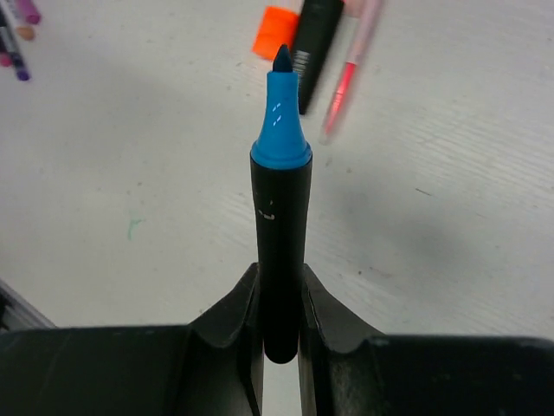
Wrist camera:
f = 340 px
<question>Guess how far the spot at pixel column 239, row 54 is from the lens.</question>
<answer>about 251 mm</answer>
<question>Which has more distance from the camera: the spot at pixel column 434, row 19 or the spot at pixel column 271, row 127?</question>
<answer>the spot at pixel column 434, row 19</answer>
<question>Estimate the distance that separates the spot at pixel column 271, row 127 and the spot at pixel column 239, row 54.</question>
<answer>about 196 mm</answer>
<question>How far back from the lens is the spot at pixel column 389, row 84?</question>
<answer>about 212 mm</answer>
